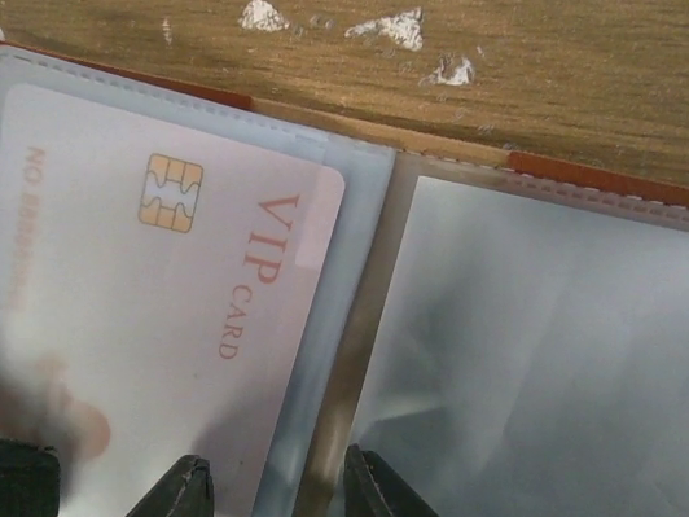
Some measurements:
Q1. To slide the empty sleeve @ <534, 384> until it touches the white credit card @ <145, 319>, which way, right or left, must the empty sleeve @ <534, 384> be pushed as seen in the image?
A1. left

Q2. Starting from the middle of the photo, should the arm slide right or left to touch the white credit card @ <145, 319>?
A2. left

